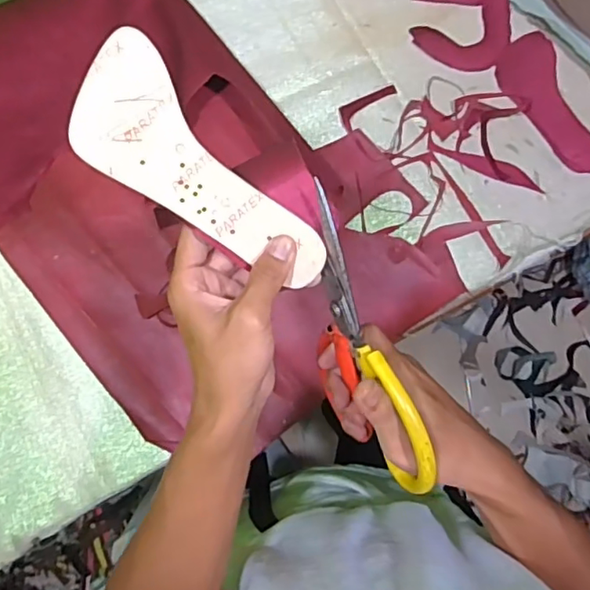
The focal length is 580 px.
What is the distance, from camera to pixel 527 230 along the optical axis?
71.2cm

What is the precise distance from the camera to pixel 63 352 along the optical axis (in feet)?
2.180

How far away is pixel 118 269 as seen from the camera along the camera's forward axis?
674 millimetres

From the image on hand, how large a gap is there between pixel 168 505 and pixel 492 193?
542 mm

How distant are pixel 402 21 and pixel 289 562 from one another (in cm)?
65.7

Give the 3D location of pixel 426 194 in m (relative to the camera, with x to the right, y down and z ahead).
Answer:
(0.160, -0.125, 0.714)

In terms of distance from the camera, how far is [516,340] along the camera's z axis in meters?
1.460

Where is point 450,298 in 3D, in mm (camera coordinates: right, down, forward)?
(179, 3, 679)

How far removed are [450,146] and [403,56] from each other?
13.5cm

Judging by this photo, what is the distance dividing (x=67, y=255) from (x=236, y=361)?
0.429m

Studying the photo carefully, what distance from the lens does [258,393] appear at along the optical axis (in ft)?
1.167

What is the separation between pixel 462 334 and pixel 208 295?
120.6 cm

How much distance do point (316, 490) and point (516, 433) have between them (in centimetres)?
96.7

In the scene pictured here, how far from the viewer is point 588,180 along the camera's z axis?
71.8 cm

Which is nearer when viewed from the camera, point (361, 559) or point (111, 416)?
point (361, 559)

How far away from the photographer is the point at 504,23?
75.2 centimetres

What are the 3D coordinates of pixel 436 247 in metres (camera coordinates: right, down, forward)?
(0.169, -0.058, 0.701)

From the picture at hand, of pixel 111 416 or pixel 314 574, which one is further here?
pixel 111 416

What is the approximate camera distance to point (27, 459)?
636 millimetres

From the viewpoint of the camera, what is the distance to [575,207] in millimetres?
709
